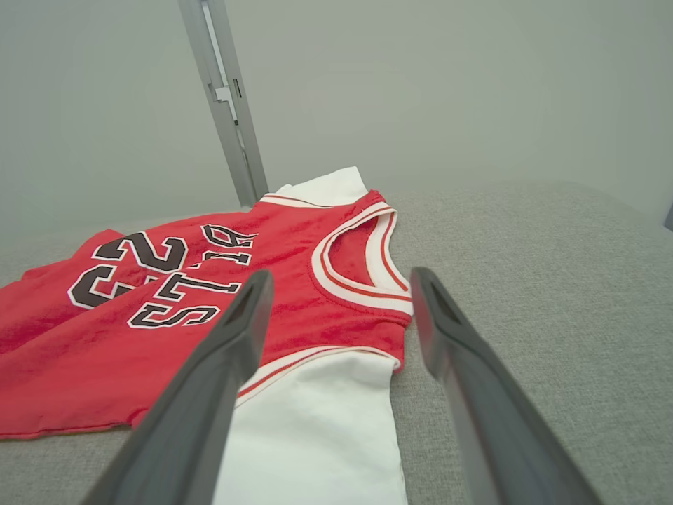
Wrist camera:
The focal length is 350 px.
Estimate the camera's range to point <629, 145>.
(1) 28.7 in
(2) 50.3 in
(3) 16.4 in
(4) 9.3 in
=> 1
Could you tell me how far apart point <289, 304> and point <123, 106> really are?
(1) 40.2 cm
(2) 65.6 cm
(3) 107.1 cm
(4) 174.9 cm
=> 2
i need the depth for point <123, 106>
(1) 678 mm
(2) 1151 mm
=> 1
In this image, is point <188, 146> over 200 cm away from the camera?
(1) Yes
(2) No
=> 2
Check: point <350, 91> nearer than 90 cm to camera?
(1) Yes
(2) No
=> 1
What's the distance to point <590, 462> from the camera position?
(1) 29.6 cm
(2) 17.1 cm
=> 2
